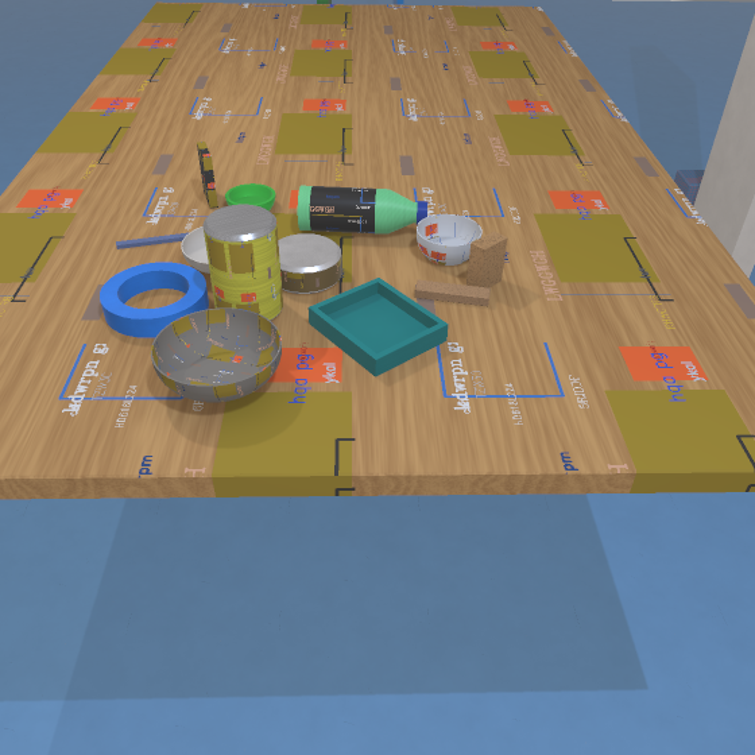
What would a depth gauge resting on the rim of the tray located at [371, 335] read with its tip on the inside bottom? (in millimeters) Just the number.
15
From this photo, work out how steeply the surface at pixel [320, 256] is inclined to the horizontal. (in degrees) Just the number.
1
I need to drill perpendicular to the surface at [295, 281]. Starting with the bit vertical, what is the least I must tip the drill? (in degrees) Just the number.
90
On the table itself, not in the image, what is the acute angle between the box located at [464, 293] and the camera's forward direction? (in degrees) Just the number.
80
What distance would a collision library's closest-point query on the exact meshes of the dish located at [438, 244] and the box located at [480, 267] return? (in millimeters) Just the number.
26
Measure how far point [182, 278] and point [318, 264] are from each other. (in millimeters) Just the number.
153
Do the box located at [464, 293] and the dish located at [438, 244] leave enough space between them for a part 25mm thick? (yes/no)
yes
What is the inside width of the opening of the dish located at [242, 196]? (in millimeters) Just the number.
58
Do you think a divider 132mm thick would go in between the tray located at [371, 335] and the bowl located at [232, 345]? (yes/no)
no
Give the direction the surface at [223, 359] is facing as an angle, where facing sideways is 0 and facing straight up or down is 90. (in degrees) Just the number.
89
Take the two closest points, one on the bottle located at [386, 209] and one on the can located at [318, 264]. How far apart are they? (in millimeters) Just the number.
46
